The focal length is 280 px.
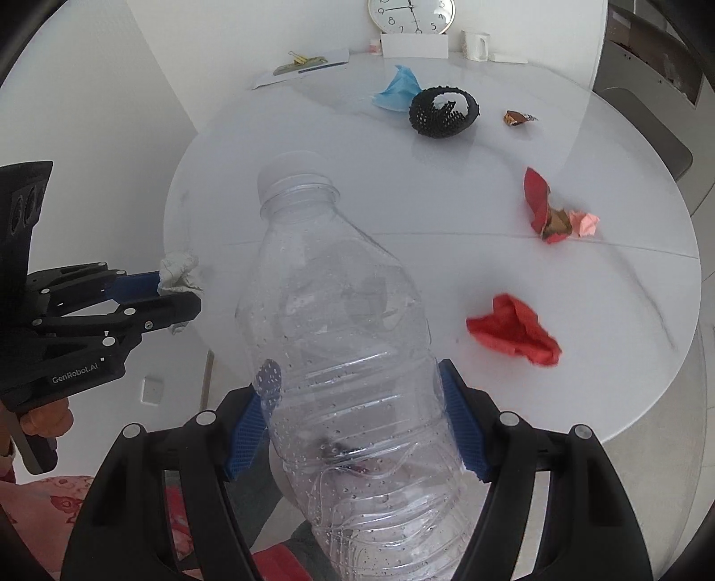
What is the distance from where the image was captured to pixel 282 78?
60.1cm

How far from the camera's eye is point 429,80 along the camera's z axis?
1.548 ft

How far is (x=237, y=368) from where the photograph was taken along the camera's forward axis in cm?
25.9

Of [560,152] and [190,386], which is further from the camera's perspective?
[190,386]

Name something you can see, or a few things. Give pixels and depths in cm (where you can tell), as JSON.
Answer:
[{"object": "brown wrapper", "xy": [518, 119], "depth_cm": 34.5}, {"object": "red paper wad", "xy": [513, 330], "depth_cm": 19.8}, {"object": "clear empty plastic bottle", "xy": [339, 313]}, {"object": "blue tissue", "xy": [397, 90], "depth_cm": 37.1}]

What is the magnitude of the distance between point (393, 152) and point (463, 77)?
1.269 ft

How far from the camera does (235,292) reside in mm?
300

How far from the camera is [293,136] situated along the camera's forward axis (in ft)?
1.388

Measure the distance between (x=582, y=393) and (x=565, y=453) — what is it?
210mm

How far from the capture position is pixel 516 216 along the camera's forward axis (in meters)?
0.285

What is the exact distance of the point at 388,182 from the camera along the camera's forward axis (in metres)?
0.334

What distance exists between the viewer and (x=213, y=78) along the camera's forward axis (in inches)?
26.51

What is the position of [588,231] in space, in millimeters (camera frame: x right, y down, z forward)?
(288, -77, 246)

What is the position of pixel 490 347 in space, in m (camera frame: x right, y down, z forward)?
(0.111, 0.046, 0.208)

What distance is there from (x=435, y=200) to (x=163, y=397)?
41.94 inches

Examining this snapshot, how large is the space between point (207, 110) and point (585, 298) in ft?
4.158

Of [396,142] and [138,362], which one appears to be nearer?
[396,142]
